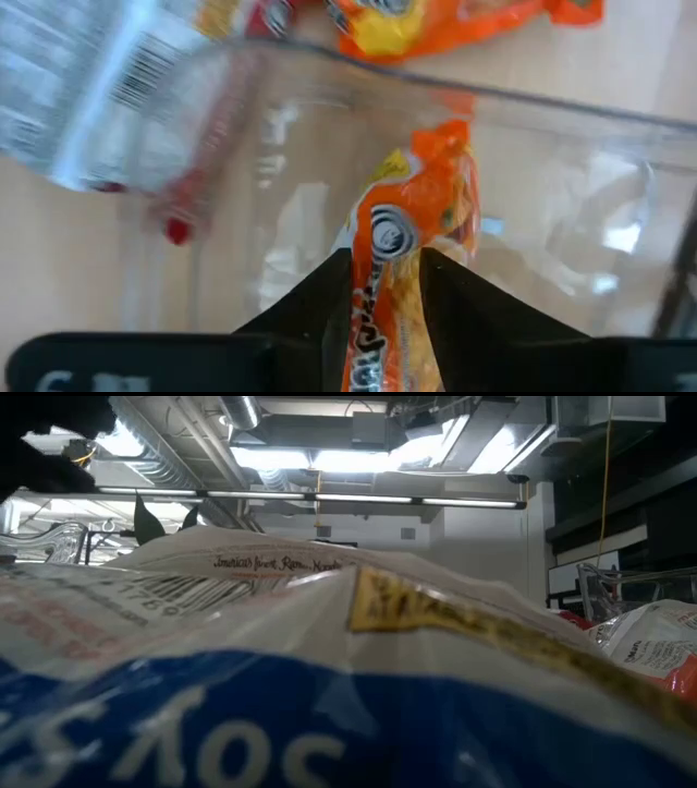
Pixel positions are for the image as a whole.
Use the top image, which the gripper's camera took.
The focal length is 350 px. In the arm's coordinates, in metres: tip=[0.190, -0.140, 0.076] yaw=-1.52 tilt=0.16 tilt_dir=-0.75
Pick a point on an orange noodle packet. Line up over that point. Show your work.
Orange noodle packet: pixel (407, 212)
Spot straight below the gripper: (384, 261)
Offset right in the picture ≈ 0.007 m
Offset up in the picture ≈ 0.015 m
Picture right, in the arm's axes = (cos(yaw), sin(yaw)) = (cos(-1.52), sin(-1.52)) = (0.051, -0.999)
Picture up, in the arm's axes = (-sin(yaw), cos(yaw)) = (0.999, 0.051)
Move = offset right × picture right + offset up × picture up = 0.007 × (0.051, -0.999) + 0.015 × (0.999, 0.051) = (0.015, -0.006) m
Goal = tip + move = (0.190, -0.140) + (0.015, -0.006) = (0.205, -0.146) m
Distance to move = √(0.015² + (-0.006)²) = 0.016 m
Already lined up (within 0.02 m)? 0.016 < 0.02, so yes
